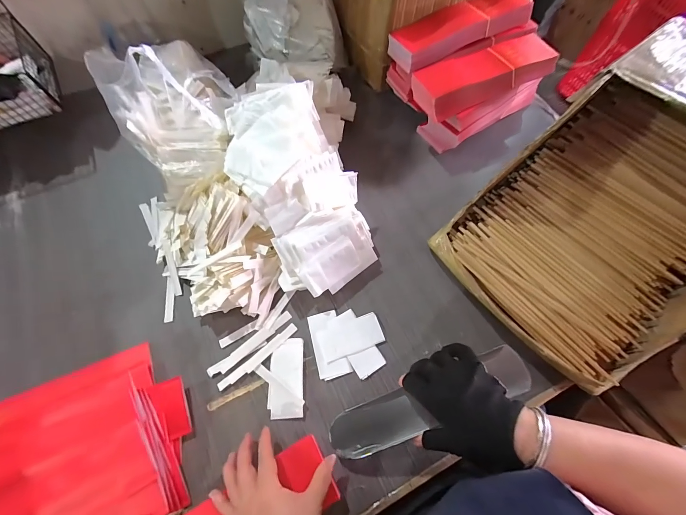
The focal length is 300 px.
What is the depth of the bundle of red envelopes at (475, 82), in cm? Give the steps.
Endpoints: (417, 104), (549, 45)
True size ≈ 27.4 cm
Size in pixels = √((549 − 417)² + (104 − 45)²) = 145 px
Depth = focal length × true size ÷ size in pixels = 300 × 27.4 ÷ 145 = 56.7 cm
